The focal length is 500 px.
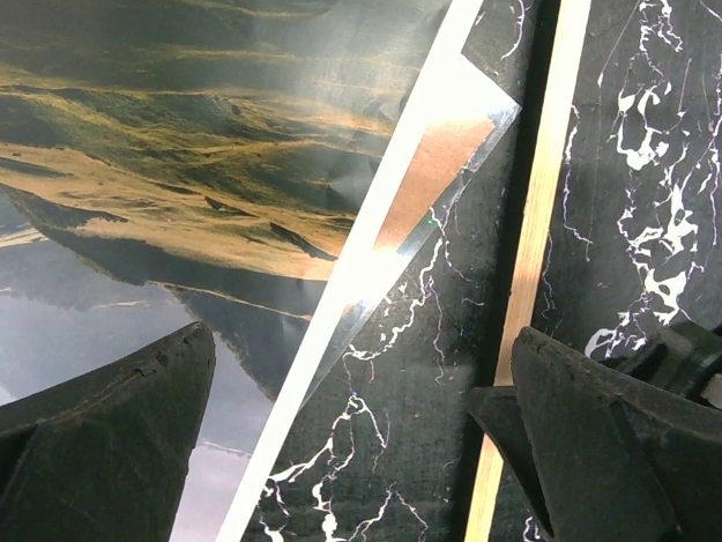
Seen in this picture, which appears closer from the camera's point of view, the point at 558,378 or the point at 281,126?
the point at 558,378

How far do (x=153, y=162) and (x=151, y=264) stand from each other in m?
0.047

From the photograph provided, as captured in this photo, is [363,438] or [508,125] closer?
[508,125]

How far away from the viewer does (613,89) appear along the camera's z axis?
25.2 centimetres

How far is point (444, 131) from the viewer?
9.49 inches

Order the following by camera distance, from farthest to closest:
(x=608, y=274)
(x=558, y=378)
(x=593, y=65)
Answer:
(x=608, y=274), (x=593, y=65), (x=558, y=378)

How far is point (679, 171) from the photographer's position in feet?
0.885

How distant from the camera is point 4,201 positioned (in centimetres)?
22.2

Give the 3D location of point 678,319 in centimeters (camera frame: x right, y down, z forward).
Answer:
(19.2, 2.9, 29.6)

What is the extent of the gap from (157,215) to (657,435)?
216 mm

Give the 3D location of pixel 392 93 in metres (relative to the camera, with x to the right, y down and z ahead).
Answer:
(0.015, -0.082, 0.232)

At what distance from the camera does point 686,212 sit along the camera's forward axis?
27.7 cm

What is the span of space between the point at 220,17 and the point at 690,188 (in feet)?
0.849

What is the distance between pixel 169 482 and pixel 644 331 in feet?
0.916

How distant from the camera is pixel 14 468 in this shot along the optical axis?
0.066m

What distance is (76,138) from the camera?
21.9 centimetres

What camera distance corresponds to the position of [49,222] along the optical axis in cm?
22.7

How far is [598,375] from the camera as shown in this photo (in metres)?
0.102

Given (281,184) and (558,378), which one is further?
(281,184)

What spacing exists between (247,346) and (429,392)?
0.346ft

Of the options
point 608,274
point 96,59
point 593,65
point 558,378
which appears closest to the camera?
point 558,378

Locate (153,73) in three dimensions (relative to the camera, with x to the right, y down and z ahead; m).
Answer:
(-0.090, -0.085, 0.216)

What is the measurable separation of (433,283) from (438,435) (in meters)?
0.094
